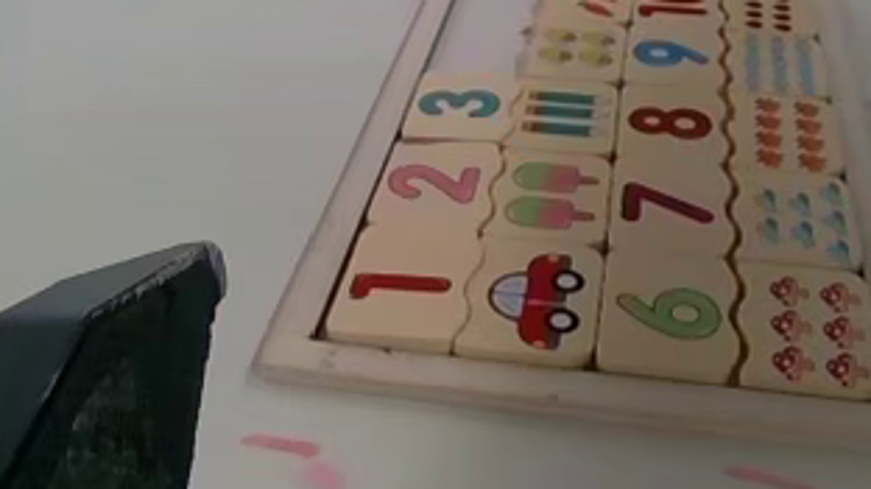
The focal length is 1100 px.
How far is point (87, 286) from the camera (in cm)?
8.2
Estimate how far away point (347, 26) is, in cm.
34.0
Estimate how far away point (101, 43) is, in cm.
32.7
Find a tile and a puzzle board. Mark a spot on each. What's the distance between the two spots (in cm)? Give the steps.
Tile: pixel (537, 294), depth ~ 23.2 cm
Puzzle board: pixel (618, 216), depth ~ 25.4 cm
Offset in the image plane ~ 2.5 cm
Depth offset = 25.4 - 23.2 = 2.2 cm
Distance = sqrt(offset in the image plane**2 + depth offset**2) = sqrt(2.5**2 + 2.2**2) = 3.3 cm
